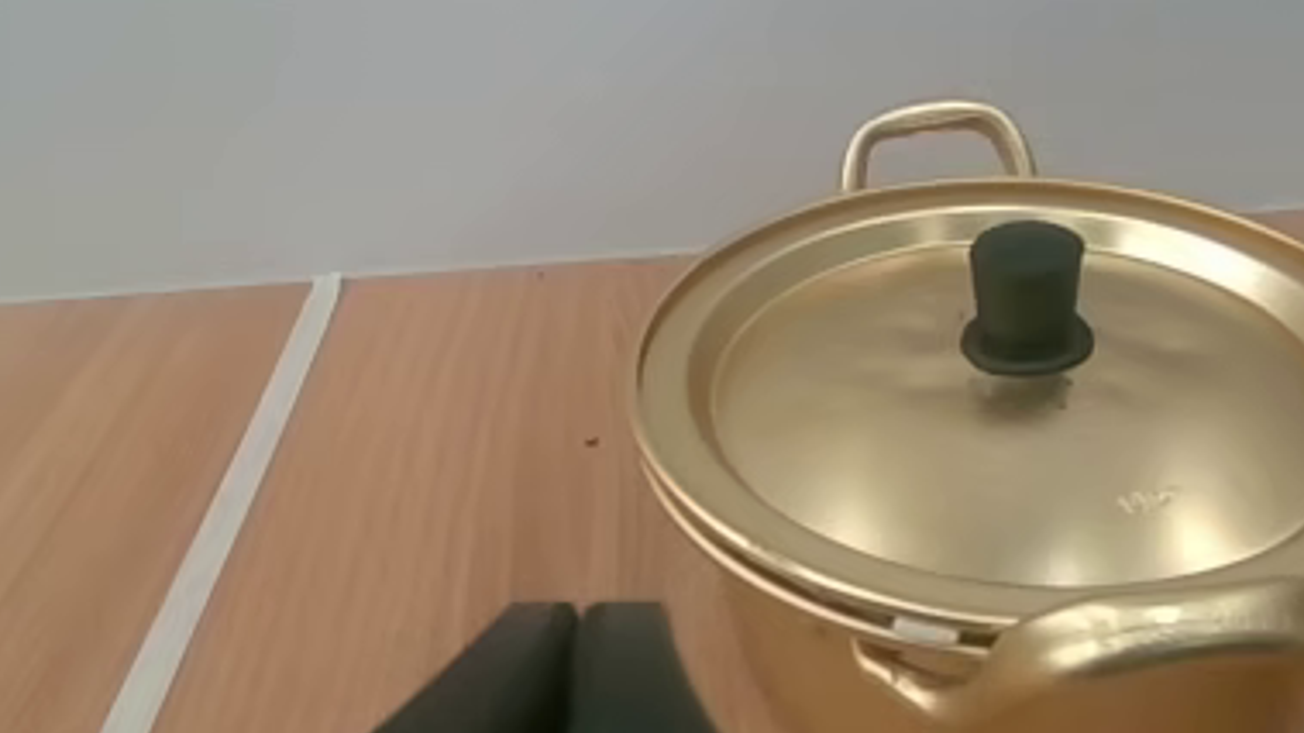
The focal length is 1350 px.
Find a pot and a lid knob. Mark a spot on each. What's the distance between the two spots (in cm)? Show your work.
Pot: pixel (1047, 466), depth ≈ 25.6 cm
Lid knob: pixel (1027, 266), depth ≈ 26.9 cm
Offset across the image ≈ 3.9 cm
Depth offset = 26.9 − 25.6 = 1.3 cm
Distance = √(offset across the image² + depth offset²) = √(3.9² + 1.3²) = 4.1 cm
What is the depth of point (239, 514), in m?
0.38
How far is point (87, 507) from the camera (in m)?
0.39
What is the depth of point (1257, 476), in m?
0.25
